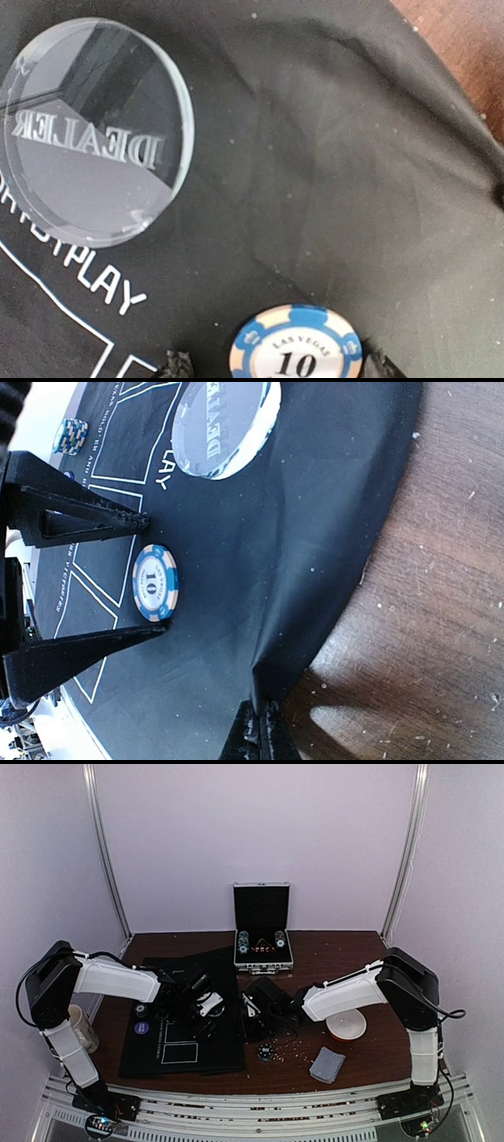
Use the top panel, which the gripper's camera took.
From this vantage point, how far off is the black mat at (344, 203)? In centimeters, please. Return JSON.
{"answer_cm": 8.5}

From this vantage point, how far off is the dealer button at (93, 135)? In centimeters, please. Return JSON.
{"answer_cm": 8.0}

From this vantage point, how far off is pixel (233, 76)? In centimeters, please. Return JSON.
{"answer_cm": 8.4}

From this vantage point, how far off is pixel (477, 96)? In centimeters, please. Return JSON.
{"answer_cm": 8.2}

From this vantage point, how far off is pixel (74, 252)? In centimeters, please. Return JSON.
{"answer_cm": 8.9}

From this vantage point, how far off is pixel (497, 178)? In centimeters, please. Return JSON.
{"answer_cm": 8.2}

